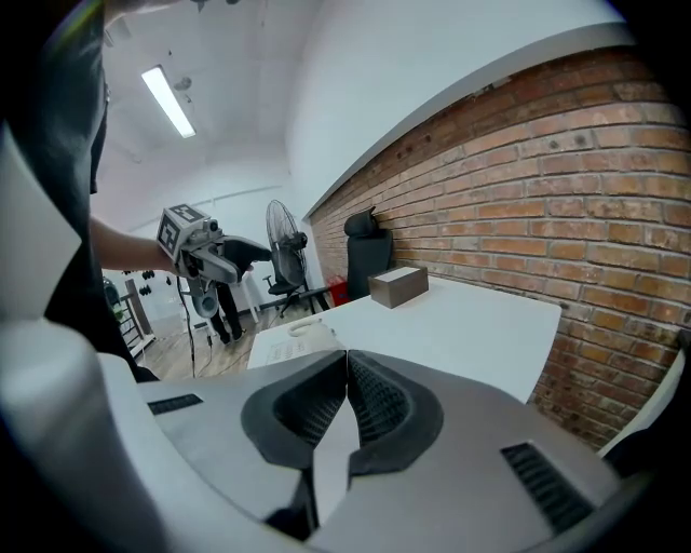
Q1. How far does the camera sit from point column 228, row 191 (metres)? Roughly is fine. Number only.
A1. 2.42

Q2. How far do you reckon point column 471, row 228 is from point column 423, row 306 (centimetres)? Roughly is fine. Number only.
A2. 36

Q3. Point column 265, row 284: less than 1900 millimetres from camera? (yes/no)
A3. no

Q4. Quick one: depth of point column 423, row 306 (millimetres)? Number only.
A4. 518

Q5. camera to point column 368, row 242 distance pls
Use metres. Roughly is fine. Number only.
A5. 1.04

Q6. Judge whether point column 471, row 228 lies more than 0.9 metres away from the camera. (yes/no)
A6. no

